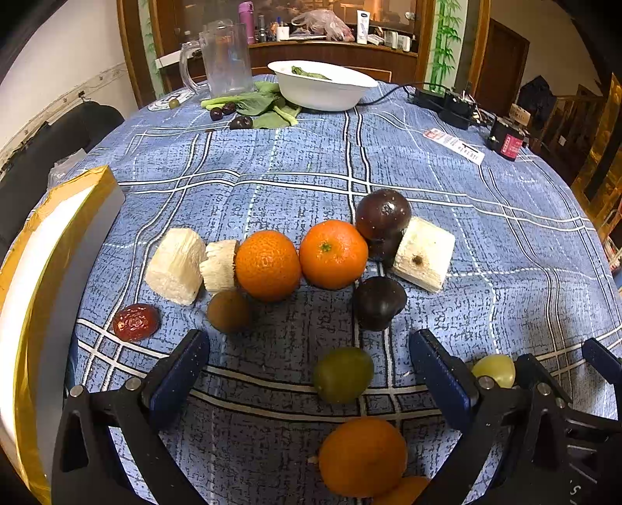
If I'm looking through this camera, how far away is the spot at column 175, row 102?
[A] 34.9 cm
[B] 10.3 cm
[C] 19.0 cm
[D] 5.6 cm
A
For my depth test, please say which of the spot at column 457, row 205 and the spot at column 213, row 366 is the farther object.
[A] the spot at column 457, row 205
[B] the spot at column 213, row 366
A
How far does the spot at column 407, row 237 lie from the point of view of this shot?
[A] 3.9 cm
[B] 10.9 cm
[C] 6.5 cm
B
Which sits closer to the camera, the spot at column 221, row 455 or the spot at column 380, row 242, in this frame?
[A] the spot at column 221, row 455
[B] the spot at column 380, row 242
A
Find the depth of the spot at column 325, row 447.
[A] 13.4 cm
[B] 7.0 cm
B
